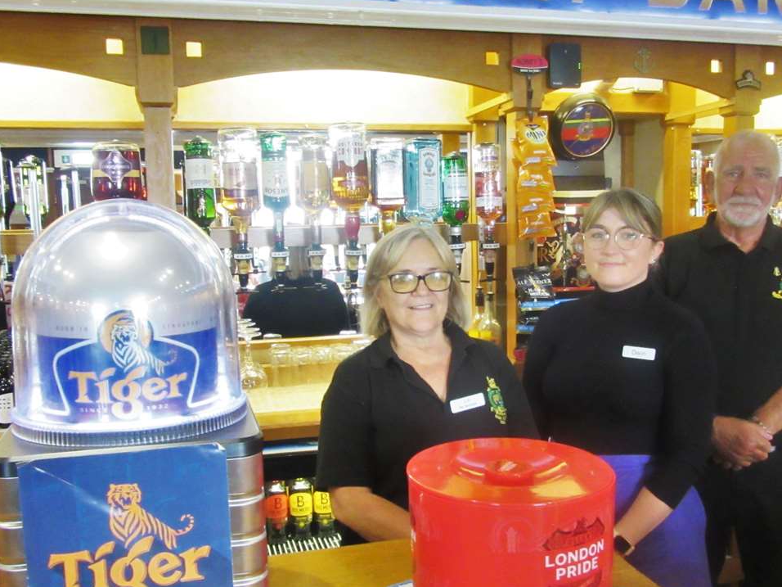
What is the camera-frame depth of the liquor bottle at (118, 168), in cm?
256.2
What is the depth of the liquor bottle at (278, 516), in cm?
319.1
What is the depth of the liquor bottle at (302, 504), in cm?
323.2
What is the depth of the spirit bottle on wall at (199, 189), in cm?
291.0
